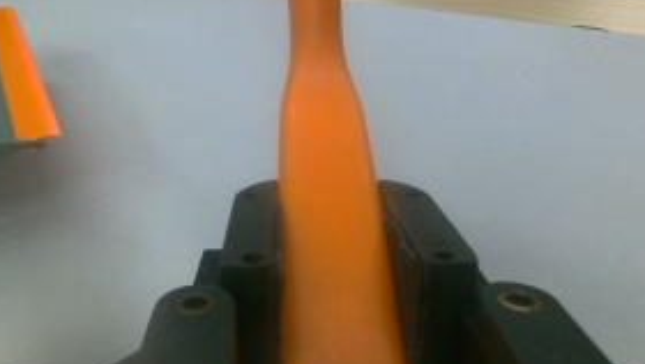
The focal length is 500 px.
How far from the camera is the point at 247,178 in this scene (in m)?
0.25

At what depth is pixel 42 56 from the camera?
0.36m

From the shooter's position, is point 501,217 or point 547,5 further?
point 547,5

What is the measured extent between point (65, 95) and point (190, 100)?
9.1 cm

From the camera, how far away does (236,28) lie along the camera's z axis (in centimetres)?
36.4

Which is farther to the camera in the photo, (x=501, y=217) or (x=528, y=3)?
(x=528, y=3)

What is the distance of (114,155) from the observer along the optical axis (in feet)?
0.88

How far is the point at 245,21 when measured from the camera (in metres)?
0.37

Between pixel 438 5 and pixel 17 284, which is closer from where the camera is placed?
pixel 17 284

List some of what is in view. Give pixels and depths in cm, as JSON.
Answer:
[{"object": "orange brush handle", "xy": [332, 263], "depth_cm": 9.0}]

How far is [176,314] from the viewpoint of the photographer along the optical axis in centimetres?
6.7

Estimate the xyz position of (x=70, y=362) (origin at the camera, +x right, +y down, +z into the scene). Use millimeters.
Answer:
(-95, 68, 179)

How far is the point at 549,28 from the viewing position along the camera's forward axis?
0.33 metres

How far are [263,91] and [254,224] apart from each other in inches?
8.73

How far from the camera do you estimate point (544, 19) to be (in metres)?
0.38

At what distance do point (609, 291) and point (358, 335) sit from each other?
14.7 centimetres

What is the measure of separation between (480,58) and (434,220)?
24.2 cm

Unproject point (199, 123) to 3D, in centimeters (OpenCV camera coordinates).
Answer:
(-7.1, -3.4, 28.4)
